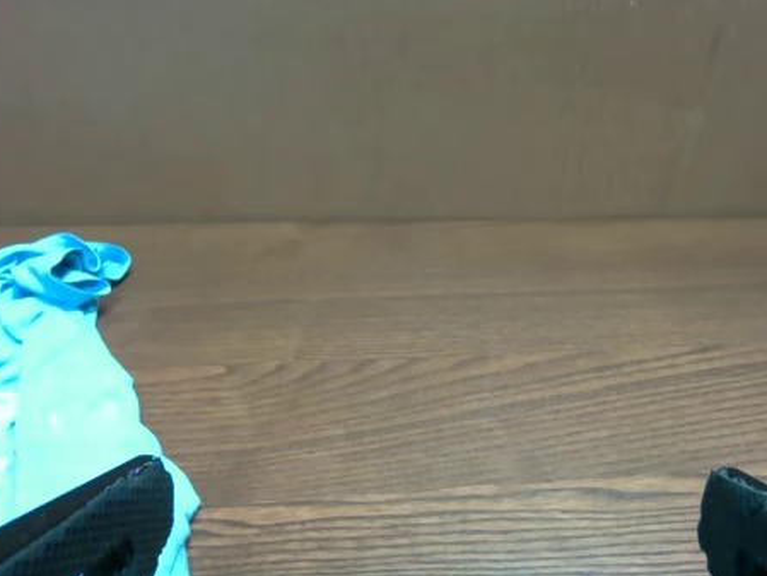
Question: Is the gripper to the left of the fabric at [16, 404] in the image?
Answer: No.

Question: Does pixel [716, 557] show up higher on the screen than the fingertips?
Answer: No.

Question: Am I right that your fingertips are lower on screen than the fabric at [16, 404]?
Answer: Yes.

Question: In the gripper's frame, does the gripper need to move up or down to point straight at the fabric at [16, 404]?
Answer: Go down.

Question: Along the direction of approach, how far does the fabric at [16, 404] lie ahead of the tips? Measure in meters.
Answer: 0.200 m in the pointing direction.

